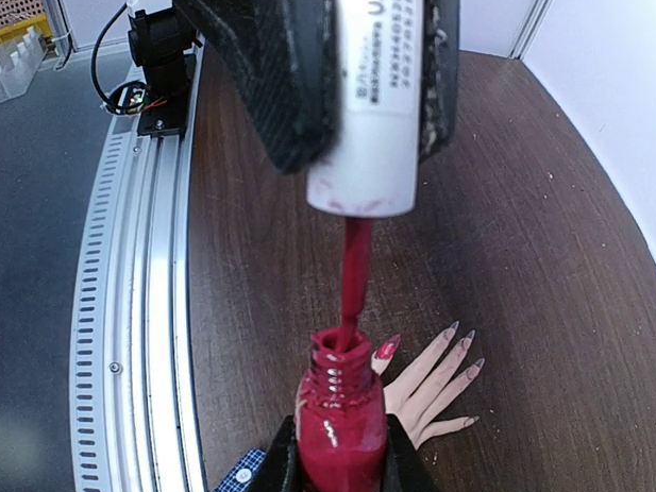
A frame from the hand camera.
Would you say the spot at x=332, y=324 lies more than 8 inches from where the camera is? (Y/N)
Y.

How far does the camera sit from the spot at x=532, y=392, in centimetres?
Approx. 32.0 centimetres.

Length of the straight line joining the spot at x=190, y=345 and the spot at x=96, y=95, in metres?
Approx. 0.441 metres.

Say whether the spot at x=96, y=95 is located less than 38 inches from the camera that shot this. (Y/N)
Y.

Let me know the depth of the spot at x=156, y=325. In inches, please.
Approx. 12.3 inches.

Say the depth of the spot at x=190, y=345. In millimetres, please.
Approx. 310 millimetres.

